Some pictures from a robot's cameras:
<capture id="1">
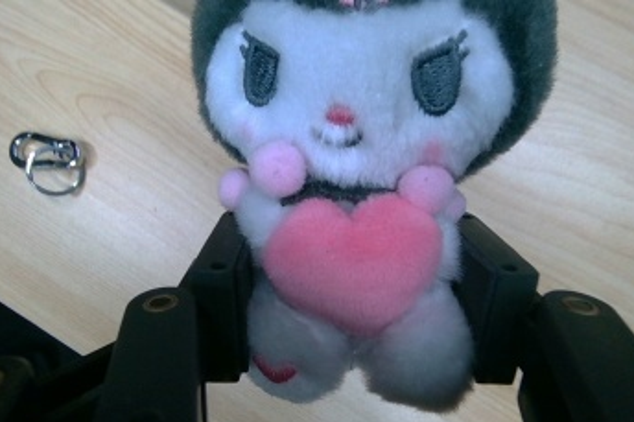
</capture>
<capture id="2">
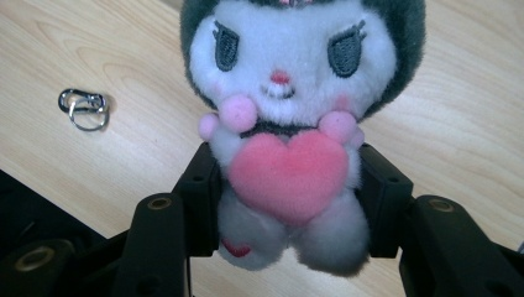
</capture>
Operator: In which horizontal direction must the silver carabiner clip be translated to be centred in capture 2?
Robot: right
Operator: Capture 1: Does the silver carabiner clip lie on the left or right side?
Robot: left
